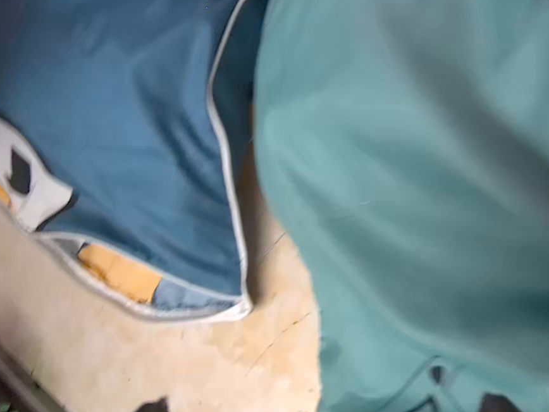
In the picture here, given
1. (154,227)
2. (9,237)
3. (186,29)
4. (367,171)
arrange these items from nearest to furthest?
(367,171) < (186,29) < (154,227) < (9,237)

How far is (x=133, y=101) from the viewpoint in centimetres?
25.1

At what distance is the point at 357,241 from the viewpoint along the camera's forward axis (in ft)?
0.619

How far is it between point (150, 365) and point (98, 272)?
100mm

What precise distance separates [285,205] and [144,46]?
117 millimetres

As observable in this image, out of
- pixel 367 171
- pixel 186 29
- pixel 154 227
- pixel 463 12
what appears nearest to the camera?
pixel 463 12

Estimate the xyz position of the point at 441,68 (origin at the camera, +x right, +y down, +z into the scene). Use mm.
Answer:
(63, -48, 153)

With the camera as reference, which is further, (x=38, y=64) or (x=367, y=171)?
(x=38, y=64)

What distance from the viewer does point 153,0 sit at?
24.5 centimetres

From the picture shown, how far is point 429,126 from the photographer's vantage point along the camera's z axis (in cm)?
15.4

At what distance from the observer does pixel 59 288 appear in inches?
17.64

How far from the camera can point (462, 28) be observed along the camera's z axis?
15.0 centimetres

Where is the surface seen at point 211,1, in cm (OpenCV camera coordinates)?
(-3.4, -10.8, 24.2)

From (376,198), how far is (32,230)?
285 mm

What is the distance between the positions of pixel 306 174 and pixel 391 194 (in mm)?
46

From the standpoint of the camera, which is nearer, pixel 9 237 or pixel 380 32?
pixel 380 32

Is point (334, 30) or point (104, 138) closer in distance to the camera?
point (334, 30)

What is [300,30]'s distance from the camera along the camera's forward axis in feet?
0.655

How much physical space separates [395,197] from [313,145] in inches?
1.81

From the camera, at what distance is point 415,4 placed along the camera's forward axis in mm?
162

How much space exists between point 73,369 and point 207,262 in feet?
0.712

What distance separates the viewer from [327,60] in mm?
186

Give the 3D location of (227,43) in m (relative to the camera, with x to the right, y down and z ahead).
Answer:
(-0.026, -0.089, 0.251)
